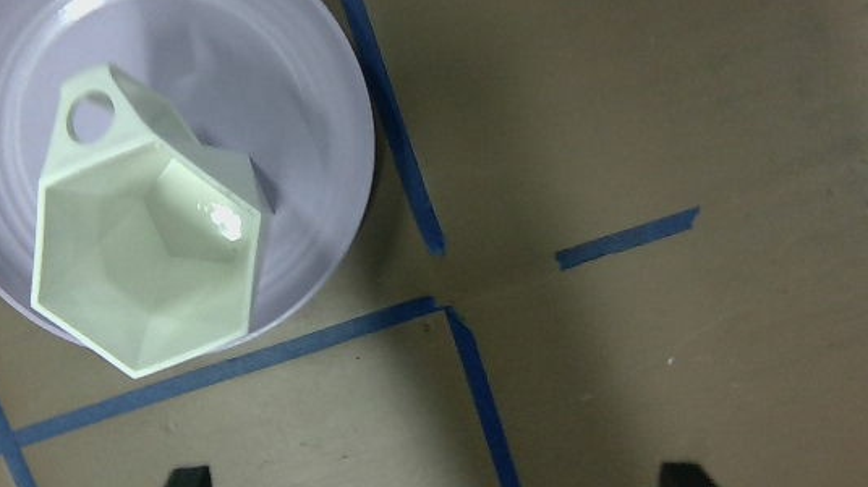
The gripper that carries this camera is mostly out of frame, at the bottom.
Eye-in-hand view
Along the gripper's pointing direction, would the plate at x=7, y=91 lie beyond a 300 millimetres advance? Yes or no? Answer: No.
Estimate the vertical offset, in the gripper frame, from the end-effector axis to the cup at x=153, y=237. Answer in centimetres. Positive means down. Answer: -2.4
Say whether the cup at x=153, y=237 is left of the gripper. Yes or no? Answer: Yes.
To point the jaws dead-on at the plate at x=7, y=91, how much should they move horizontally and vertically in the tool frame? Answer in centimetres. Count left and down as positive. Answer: 18.6, -9.1
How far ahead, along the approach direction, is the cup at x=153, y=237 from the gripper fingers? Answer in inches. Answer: 7.4
